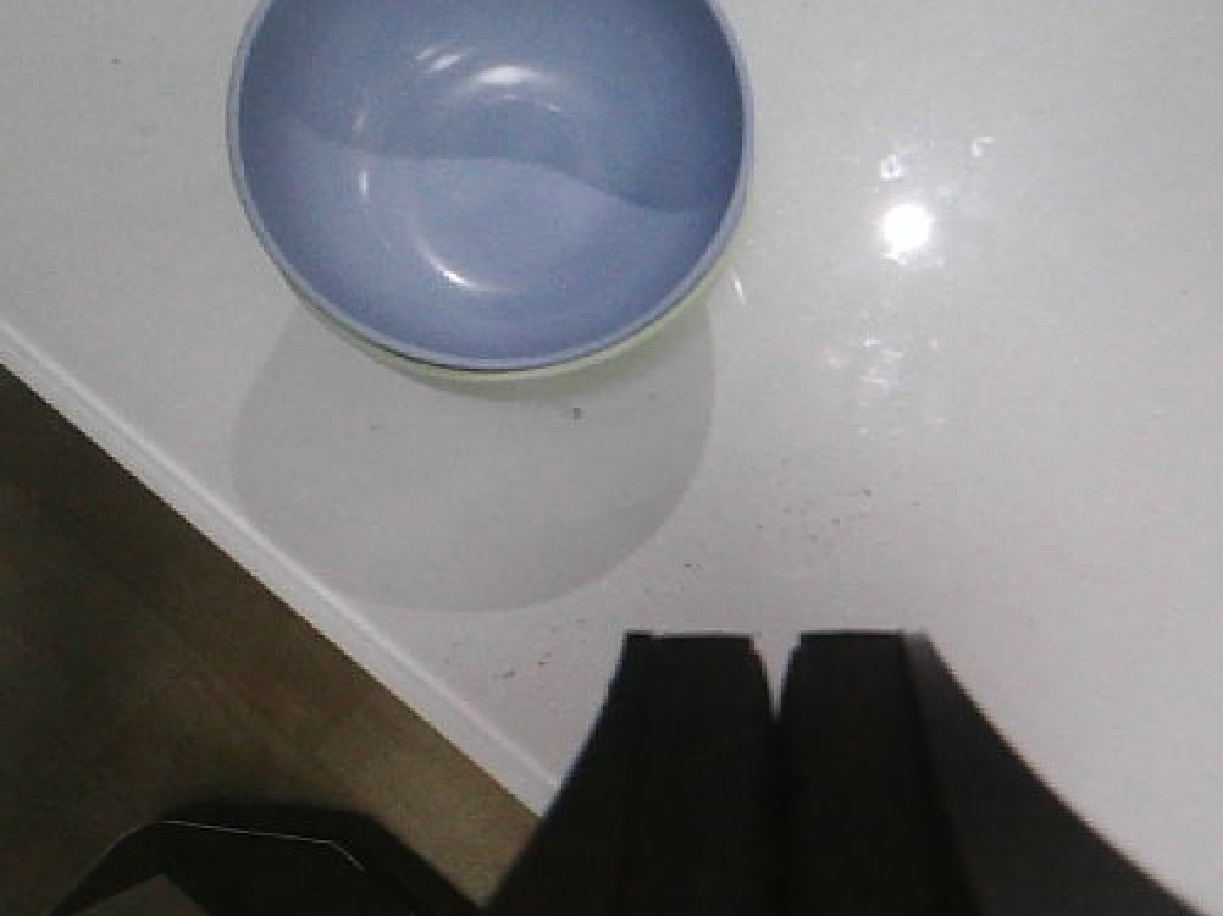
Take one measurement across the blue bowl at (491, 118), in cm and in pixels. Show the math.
Real size: about 13.5 cm
Opposite edges: (230, 125), (750, 125)
Size in the image = 750 - 230 = 520 px
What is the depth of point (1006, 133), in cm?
40.9
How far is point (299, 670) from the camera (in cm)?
109.5
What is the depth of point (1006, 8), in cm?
43.1
